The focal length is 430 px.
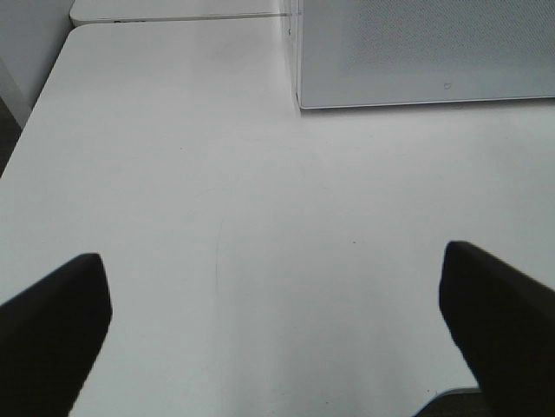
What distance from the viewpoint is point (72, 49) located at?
2.138 ft

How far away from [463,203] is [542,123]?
0.174 meters

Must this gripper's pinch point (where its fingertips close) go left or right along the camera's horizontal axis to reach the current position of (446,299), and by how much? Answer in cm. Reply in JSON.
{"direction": "right", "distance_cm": 4.8}

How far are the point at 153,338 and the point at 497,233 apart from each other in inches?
13.37

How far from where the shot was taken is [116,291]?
39.7 cm

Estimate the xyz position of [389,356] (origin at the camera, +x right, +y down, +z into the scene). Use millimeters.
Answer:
(94, 137, 355)

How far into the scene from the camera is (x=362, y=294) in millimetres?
389

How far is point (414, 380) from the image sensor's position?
34.3cm

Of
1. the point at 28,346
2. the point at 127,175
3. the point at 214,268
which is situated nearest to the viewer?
the point at 28,346

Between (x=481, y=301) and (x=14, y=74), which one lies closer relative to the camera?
(x=481, y=301)

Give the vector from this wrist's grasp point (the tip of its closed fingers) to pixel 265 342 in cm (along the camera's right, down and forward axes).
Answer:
(-0.8, 9.8, 24.3)

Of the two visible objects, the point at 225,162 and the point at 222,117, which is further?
the point at 222,117

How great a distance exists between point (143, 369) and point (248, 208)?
18.0 cm

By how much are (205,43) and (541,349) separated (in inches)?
25.41

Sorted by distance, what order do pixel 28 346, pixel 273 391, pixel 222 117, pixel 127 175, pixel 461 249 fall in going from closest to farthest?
pixel 28 346, pixel 461 249, pixel 273 391, pixel 127 175, pixel 222 117

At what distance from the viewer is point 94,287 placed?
0.112 m

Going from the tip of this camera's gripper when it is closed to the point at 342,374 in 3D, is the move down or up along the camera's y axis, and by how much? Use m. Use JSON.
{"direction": "down", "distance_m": 0.117}

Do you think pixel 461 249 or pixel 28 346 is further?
pixel 461 249

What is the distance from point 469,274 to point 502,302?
0.013 meters

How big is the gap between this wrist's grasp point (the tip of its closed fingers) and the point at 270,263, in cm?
29.3

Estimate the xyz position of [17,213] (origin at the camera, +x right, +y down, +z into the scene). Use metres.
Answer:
(-0.273, 0.025, 0.457)

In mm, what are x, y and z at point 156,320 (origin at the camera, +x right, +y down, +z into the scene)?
(-105, 115, 378)

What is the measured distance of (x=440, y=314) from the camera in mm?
377

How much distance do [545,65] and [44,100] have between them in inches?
24.52

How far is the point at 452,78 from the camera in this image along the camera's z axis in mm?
506

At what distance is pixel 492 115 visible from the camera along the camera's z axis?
0.535m

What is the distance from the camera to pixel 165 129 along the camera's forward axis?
53.4 centimetres
